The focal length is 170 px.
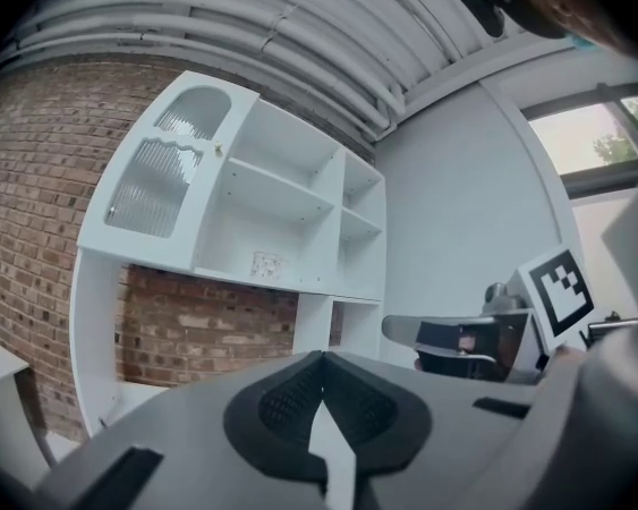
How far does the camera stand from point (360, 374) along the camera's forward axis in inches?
2.85

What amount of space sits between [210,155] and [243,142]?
413mm

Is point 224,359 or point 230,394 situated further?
point 224,359

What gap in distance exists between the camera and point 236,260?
2.057 feet

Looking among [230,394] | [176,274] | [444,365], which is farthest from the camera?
[176,274]

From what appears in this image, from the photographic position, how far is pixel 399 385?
5.9 cm

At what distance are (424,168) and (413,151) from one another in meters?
0.220

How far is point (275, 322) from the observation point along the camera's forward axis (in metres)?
0.743

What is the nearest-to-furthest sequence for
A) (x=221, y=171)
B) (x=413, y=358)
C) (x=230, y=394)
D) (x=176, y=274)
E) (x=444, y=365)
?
1. (x=230, y=394)
2. (x=444, y=365)
3. (x=221, y=171)
4. (x=176, y=274)
5. (x=413, y=358)

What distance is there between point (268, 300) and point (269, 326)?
0.398ft

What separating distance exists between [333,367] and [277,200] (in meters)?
0.620

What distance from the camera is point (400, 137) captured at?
126.9 cm

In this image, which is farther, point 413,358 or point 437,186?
point 437,186

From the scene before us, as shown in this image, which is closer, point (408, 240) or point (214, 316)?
point (214, 316)

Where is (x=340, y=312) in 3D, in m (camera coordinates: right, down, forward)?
(0.124, 0.330, 0.945)

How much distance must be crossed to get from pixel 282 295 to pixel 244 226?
356mm

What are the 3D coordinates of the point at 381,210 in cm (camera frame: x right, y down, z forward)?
(31.1, -22.8, 82.0)

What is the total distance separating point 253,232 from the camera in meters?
0.679

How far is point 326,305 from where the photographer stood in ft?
1.820

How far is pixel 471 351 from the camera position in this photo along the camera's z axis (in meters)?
0.096

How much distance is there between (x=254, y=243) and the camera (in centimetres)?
67.5

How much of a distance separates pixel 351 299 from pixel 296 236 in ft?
1.255

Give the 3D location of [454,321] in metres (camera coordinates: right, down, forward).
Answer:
(0.108, 0.051, 0.108)
